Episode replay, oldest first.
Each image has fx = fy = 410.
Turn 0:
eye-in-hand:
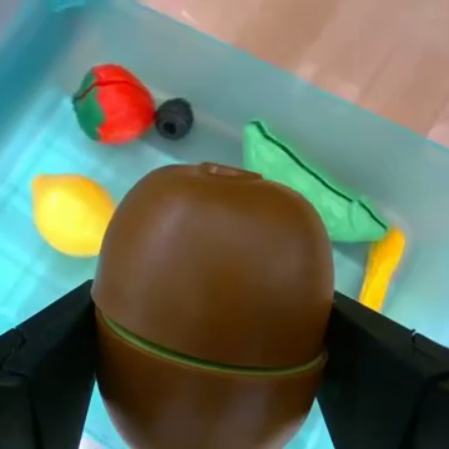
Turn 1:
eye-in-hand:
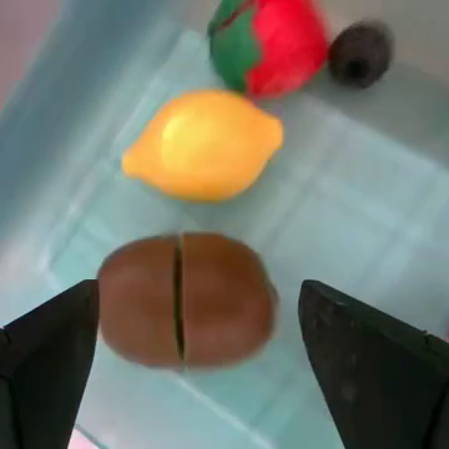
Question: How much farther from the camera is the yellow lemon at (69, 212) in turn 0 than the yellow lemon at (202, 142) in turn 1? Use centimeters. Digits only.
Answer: 7.6

